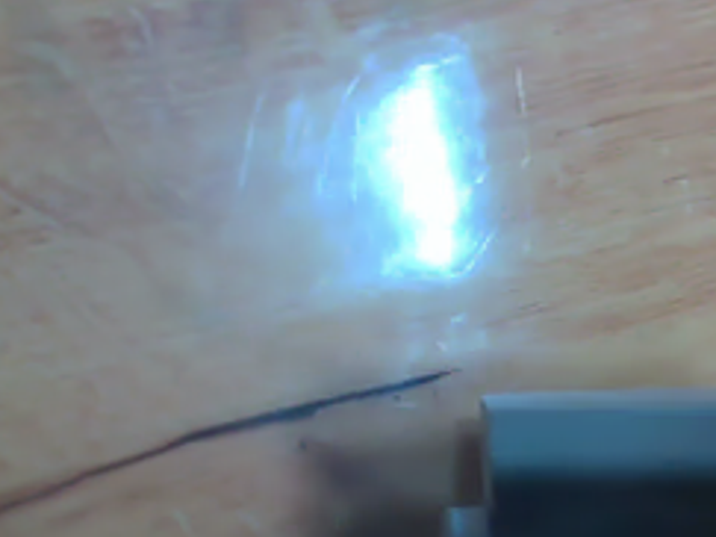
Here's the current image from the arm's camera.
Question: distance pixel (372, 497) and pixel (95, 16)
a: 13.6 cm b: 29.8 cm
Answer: a

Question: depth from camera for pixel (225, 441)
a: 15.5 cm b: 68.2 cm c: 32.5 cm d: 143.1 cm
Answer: c

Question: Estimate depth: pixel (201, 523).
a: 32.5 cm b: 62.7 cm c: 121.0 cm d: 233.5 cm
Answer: a

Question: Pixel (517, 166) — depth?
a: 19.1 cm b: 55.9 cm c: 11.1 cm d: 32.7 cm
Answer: d

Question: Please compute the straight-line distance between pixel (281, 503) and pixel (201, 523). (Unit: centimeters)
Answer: 2.0 cm

